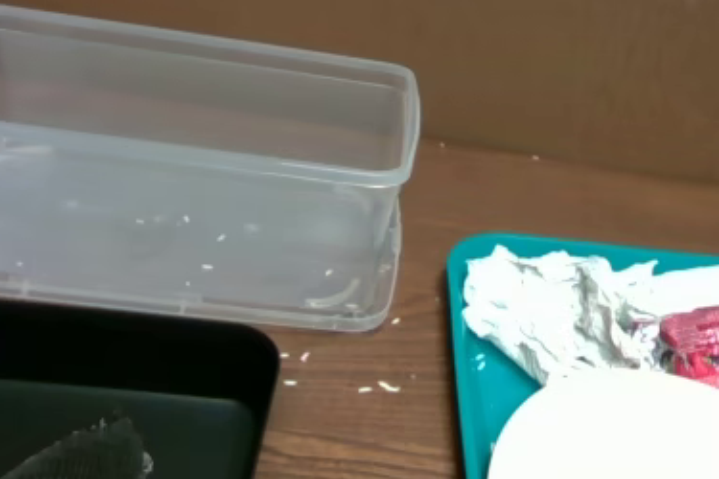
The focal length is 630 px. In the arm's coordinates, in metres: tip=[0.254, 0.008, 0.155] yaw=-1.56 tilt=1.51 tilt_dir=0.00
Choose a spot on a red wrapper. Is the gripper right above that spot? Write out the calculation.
Red wrapper: pixel (718, 340)
Spot straight below the gripper: below the picture
Offset right in the picture ≈ 0.182 m
Offset up in the picture ≈ 0.204 m
Picture right, in the arm's axes = (cos(yaw), sin(yaw)) = (cos(-1.56), sin(-1.56)) = (0.011, -1.000)
Picture up, in the arm's axes = (-sin(yaw), cos(yaw)) = (1.000, 0.011)
Move = offset right × picture right + offset up × picture up = 0.182 × (0.011, -1.000) + 0.204 × (1.000, 0.011) = (0.206, -0.180) m
Target = tip + move = (0.254, 0.008) + (0.206, -0.180) = (0.460, -0.172) m
Length of the move = √(0.206² + (-0.180)²) = 0.274 m
Lined up (within 0.02 m)? 0.274 ≥ 0.02, so no
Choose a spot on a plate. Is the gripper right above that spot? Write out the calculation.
Plate: pixel (612, 460)
Spot straight below the gripper: below the picture
Offset right in the picture ≈ 0.110 m
Offset up in the picture ≈ 0.132 m
Picture right, in the arm's axes = (cos(yaw), sin(yaw)) = (cos(-1.56), sin(-1.56)) = (0.011, -1.000)
Picture up, in the arm's axes = (-sin(yaw), cos(yaw)) = (1.000, 0.011)
Move = offset right × picture right + offset up × picture up = 0.110 × (0.011, -1.000) + 0.132 × (1.000, 0.011) = (0.133, -0.109) m
Target = tip + move = (0.254, 0.008) + (0.133, -0.109) = (0.387, -0.101) m
Length of the move = √(0.133² + (-0.109)²) = 0.172 m
Lined up (within 0.02 m)? 0.172 ≥ 0.02, so no
